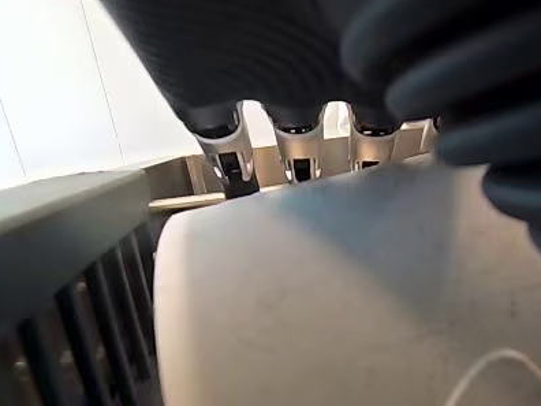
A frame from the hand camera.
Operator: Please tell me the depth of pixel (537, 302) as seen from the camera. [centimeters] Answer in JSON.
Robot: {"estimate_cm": 6.9}
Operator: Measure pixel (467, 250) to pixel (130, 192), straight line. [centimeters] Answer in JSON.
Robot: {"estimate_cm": 9.9}
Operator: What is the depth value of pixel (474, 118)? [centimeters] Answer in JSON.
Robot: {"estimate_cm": 5.7}
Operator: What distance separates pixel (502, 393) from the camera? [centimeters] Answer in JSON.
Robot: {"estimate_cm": 6.7}
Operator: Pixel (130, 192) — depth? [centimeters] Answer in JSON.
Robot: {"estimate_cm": 13.3}
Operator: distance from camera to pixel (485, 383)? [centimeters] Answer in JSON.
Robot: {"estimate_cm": 6.9}
